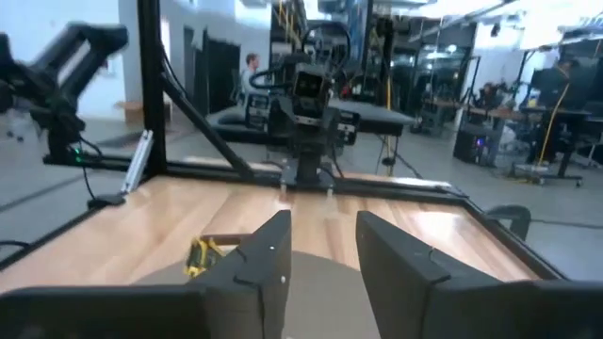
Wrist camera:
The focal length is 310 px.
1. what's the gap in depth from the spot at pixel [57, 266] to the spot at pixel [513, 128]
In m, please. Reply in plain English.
The gap is 3.80m.
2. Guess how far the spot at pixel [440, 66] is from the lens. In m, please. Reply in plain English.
Looks like 4.83m.
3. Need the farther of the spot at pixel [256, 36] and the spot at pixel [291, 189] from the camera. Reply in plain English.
Probably the spot at pixel [256, 36].
